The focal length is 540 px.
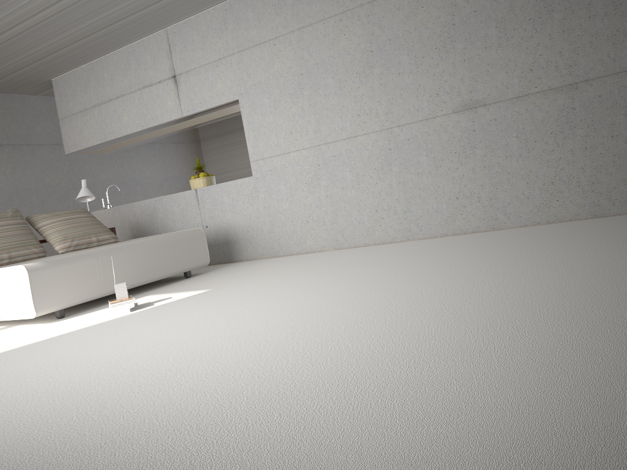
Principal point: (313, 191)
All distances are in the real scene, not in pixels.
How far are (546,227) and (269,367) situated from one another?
134 inches

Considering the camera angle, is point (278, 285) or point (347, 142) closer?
point (278, 285)

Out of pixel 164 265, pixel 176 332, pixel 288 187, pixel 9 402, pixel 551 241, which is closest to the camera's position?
pixel 9 402

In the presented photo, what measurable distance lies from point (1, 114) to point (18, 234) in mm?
3688

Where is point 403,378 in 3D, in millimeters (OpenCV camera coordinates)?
(294, 607, 1759)

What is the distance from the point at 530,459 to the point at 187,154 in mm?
11291

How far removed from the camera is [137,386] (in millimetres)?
2223

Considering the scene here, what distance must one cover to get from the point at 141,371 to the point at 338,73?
413 centimetres

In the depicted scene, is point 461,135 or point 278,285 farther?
point 461,135

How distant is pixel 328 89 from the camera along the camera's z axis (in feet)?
19.4

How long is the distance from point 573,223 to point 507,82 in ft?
4.60

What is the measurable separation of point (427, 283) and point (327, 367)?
1367 millimetres

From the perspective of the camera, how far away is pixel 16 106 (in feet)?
28.6

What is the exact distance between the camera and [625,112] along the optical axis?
179 inches

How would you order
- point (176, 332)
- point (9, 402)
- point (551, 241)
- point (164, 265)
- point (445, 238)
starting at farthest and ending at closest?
point (164, 265)
point (445, 238)
point (551, 241)
point (176, 332)
point (9, 402)

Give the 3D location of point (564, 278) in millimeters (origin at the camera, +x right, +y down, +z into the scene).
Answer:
(1264, 435, 2722)

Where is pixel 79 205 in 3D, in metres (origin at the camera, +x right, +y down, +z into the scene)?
(-4.06, 0.24, 9.42)

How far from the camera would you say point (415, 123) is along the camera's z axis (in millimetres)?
5463

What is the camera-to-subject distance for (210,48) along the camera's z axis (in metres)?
6.71

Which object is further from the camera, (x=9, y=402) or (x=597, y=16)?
(x=597, y=16)

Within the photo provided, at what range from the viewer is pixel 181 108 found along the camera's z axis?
704cm

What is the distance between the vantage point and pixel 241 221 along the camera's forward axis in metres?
6.70

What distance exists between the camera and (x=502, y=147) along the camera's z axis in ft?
16.6
